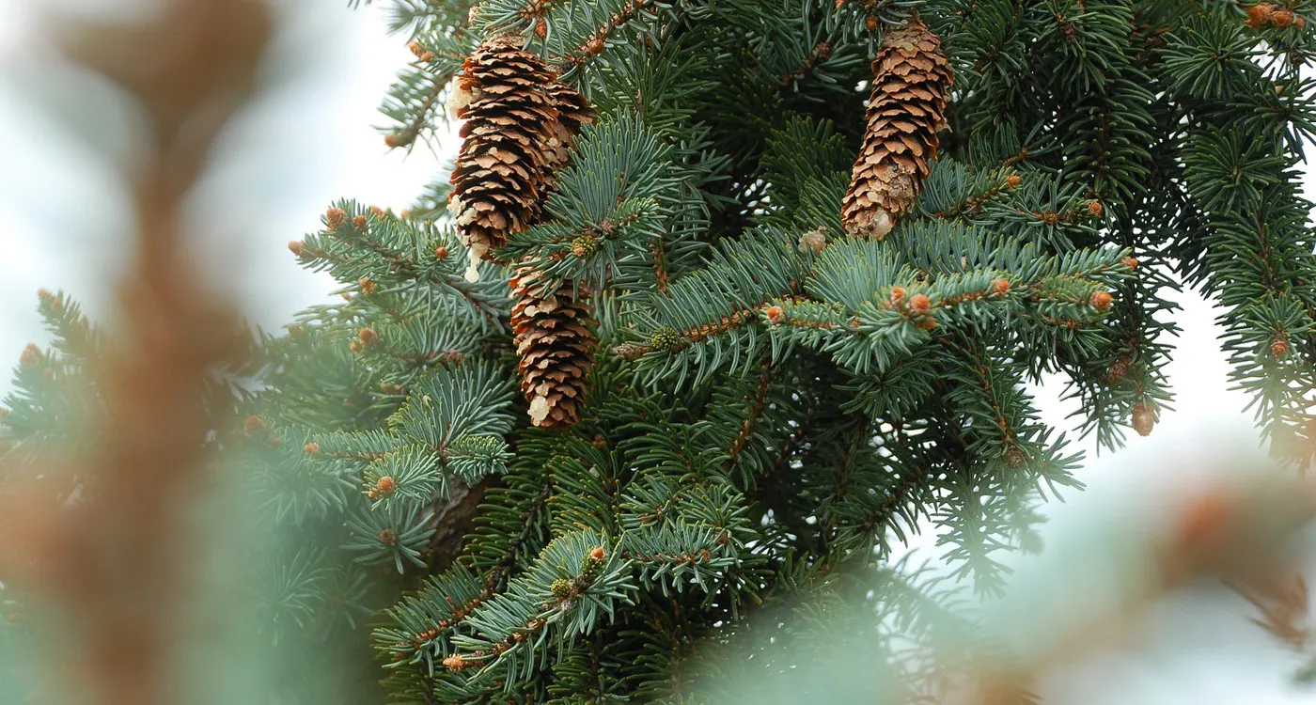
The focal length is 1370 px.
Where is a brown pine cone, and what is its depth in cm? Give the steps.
Location: (899, 131)
Opposite edges: (870, 236), (925, 28)
Size in the image = √((925 - 870)² + (236 - 28)²) = 215 px
True size ≈ 8.9 cm
Distance from the camera = focal length × true size / size in the image = 1370 × 8.9 / 215 = 56.7 cm
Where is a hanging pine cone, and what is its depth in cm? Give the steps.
Location: (502, 142)
Opposite edges: (486, 258), (512, 37)
Size in the image = √((512 - 486)² + (258 - 37)²) = 223 px
True size ≈ 9.2 cm
Distance from the camera = focal length × true size / size in the image = 1370 × 9.2 / 223 = 56.5 cm
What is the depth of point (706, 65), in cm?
63.1
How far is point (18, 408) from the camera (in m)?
0.536
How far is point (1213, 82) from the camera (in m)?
0.589
